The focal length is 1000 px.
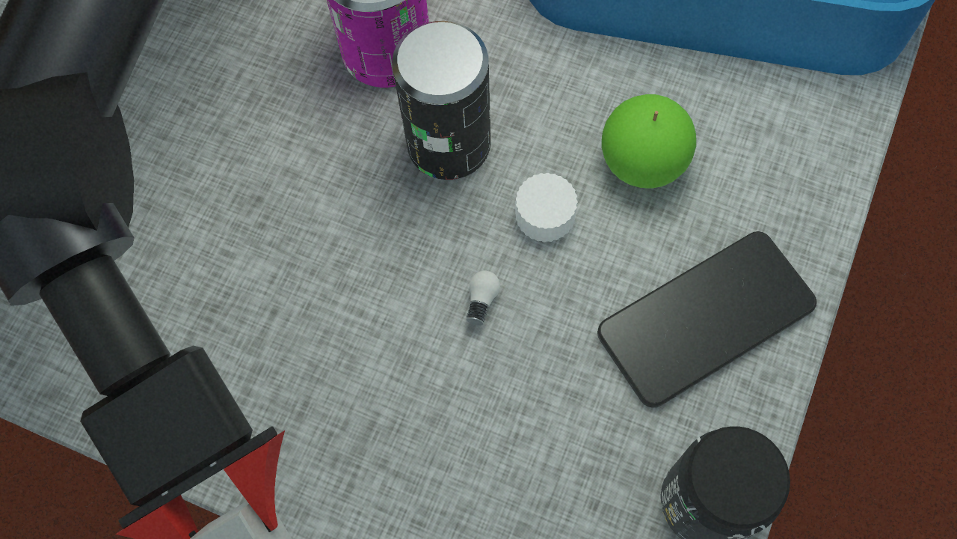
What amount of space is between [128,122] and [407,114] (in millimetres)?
254

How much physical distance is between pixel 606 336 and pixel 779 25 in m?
0.276

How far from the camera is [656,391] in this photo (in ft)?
2.322

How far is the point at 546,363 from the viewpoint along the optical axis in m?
0.726

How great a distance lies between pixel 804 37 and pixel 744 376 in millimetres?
269

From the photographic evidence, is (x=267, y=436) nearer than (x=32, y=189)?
No

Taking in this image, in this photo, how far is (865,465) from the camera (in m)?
1.612

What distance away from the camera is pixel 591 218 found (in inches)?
30.19

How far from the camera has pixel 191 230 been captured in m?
0.771

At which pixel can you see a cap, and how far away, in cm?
[546,206], 74.4 cm

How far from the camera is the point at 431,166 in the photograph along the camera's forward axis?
0.761 meters

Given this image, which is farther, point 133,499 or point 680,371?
point 680,371

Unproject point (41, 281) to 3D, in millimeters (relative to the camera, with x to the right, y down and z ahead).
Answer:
(-243, 7, 558)

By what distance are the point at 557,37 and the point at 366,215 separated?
22.0cm

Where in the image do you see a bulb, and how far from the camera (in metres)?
(481, 296), 0.726 metres

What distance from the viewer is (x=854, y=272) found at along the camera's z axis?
5.685 ft

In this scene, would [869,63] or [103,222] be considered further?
[869,63]

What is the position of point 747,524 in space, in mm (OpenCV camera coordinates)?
(156, 148, 582)

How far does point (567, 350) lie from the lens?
729 mm
